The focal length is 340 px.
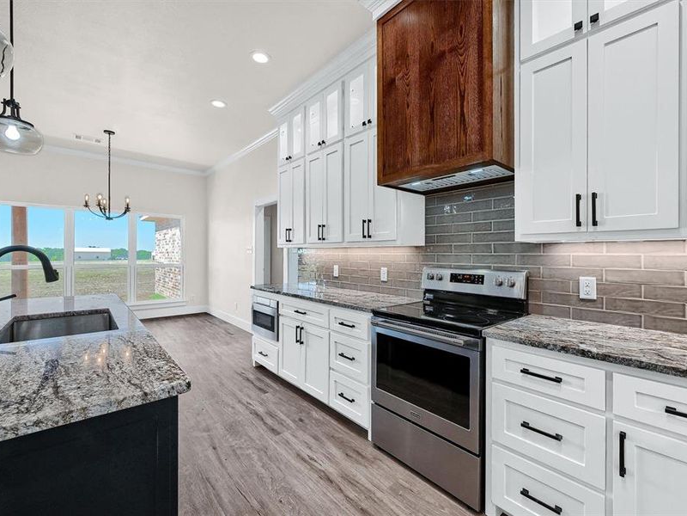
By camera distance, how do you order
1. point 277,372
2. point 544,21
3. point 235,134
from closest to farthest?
1. point 544,21
2. point 277,372
3. point 235,134

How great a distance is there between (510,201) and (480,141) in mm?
554

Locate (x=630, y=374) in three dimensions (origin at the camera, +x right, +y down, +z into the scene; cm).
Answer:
(109, 44, 126)

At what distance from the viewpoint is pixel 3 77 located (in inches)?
137

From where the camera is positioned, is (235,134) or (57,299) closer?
(57,299)

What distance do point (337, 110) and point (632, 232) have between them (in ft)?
7.94

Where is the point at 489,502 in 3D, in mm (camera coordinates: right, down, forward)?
(738, 1233, 1699)

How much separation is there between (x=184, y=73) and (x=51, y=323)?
8.48 feet

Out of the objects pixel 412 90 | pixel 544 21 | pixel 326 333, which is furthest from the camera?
pixel 326 333

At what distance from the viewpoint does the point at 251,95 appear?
384 cm

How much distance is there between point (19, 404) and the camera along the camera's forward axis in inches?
32.3

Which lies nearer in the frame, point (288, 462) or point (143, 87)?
point (288, 462)

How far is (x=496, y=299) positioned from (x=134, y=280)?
6721 mm

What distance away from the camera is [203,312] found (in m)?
7.31

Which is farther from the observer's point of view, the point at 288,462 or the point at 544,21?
the point at 288,462

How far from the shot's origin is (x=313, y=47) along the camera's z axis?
2957mm

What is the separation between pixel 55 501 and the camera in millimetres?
848

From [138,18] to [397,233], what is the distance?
2.53 m

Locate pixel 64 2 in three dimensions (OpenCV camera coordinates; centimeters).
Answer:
(-196, -180, 247)

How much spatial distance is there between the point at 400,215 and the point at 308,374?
157cm

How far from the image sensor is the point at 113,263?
6.45m

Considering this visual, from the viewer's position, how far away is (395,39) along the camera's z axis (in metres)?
2.31

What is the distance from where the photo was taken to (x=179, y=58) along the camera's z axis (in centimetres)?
312
